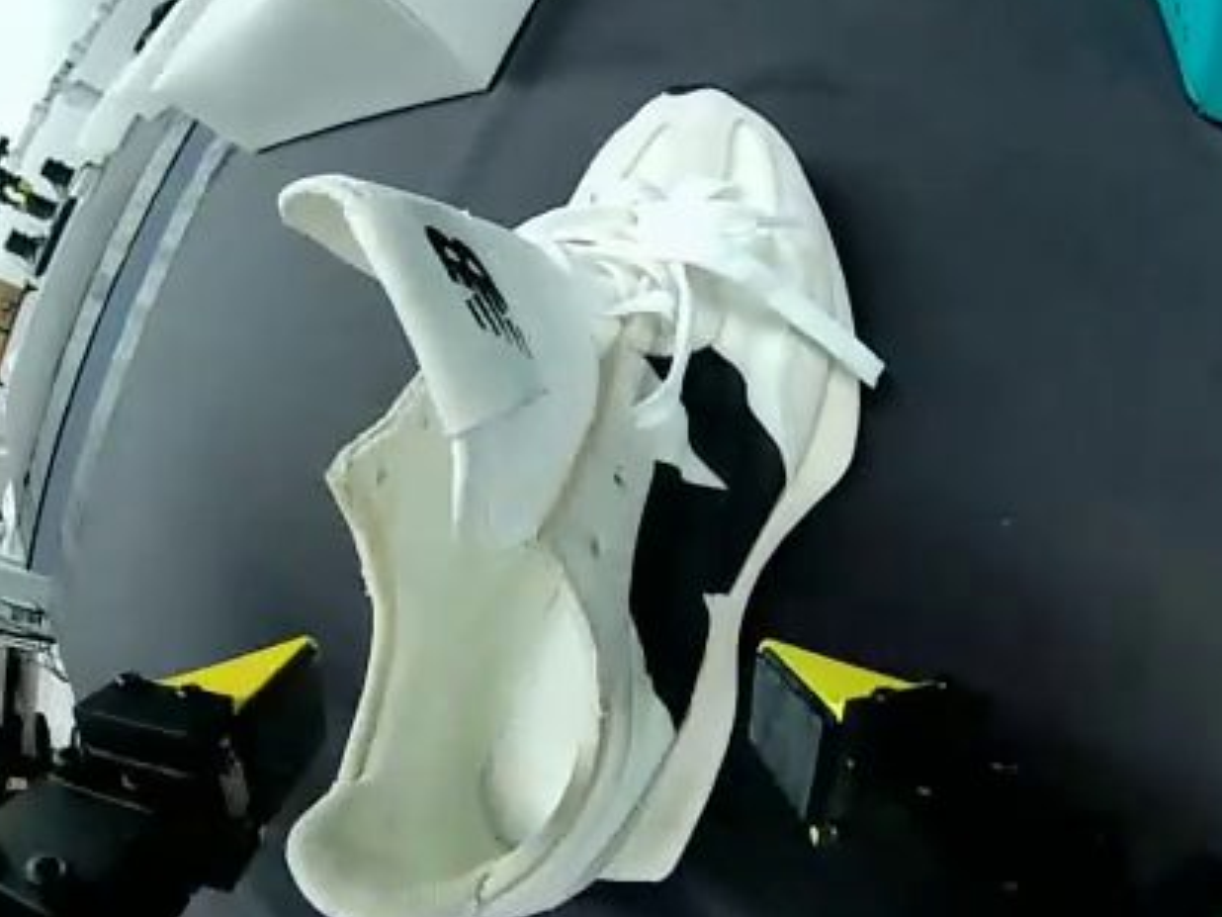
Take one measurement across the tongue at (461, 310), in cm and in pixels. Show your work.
Actual span ~ 5.7 cm
Opposite edges: (395, 191), (560, 487)
Span in pixels = sqrt((560 - 395)**2 + (487 - 191)**2) = 339 px
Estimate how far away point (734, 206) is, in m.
0.159
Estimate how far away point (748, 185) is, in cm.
17.1
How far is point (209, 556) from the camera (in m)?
0.396
